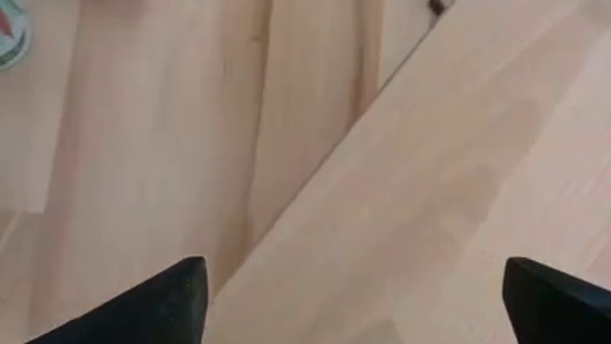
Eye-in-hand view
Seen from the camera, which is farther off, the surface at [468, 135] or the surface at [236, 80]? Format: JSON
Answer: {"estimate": "surface at [236, 80]"}
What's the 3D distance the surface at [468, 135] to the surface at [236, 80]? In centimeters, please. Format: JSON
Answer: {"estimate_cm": 19.3}
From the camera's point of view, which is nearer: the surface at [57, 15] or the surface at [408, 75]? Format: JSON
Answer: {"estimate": "surface at [408, 75]"}
